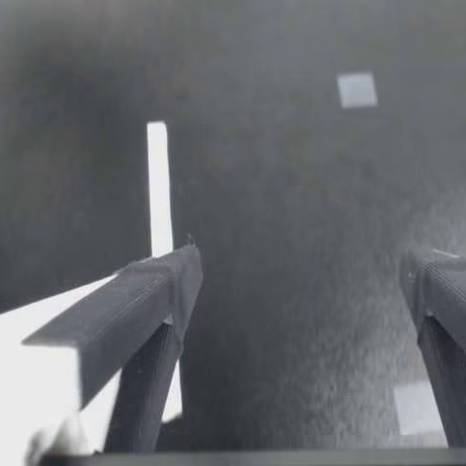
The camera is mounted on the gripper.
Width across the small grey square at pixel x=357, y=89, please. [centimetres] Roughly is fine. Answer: Approximately 2 centimetres.
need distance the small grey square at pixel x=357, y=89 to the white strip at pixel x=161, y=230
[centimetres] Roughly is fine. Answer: Approximately 12 centimetres.
